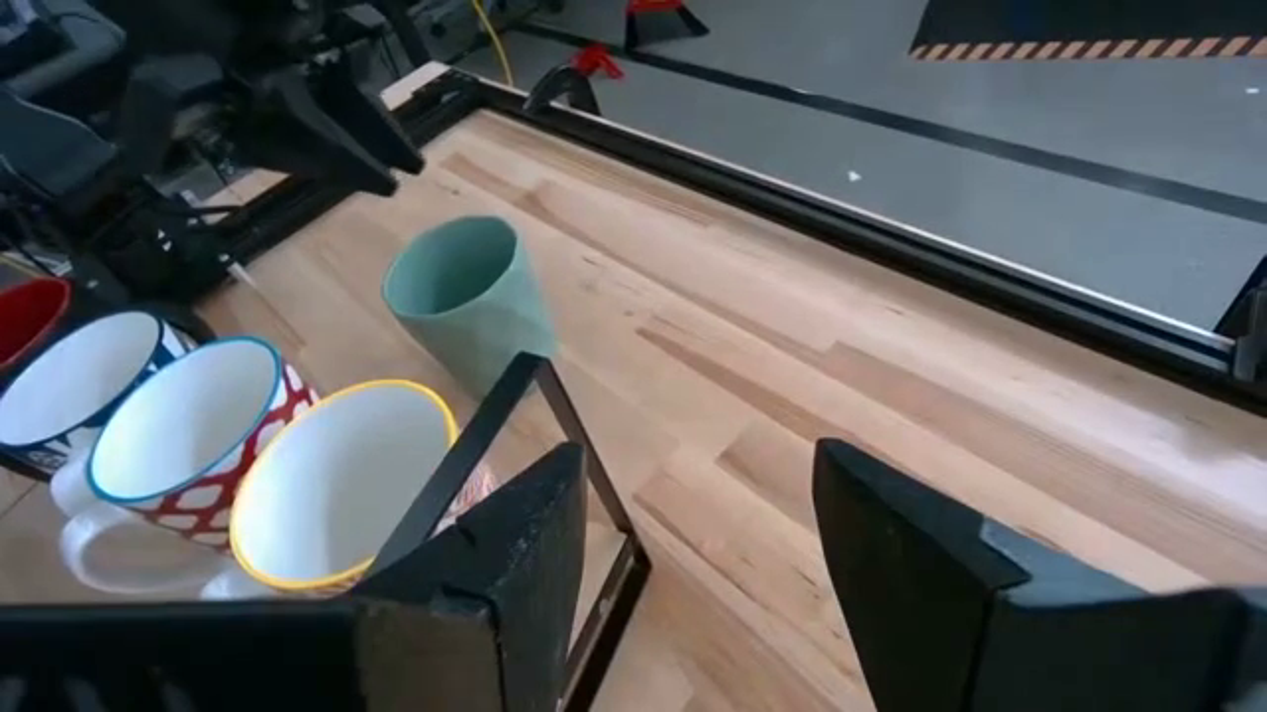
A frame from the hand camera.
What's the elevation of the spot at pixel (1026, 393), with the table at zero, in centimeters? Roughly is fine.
Roughly 0 centimeters.
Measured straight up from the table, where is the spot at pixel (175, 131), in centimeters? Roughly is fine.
Roughly 23 centimeters.
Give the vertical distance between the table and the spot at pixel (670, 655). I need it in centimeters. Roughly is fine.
Roughly 0 centimeters.
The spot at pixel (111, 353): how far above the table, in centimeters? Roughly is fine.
Roughly 15 centimeters.
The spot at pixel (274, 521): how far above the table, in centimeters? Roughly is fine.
Roughly 15 centimeters.
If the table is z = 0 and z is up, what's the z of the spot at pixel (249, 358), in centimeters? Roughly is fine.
Roughly 15 centimeters.
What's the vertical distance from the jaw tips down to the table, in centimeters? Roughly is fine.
Roughly 23 centimeters.
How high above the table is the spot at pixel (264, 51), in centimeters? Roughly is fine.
Roughly 22 centimeters.
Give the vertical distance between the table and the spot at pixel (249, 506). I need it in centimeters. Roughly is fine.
Roughly 15 centimeters.
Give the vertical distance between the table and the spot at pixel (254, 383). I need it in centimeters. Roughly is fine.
Roughly 15 centimeters.
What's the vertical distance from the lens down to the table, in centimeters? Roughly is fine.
Roughly 33 centimeters.
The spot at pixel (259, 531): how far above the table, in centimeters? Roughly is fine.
Roughly 15 centimeters.
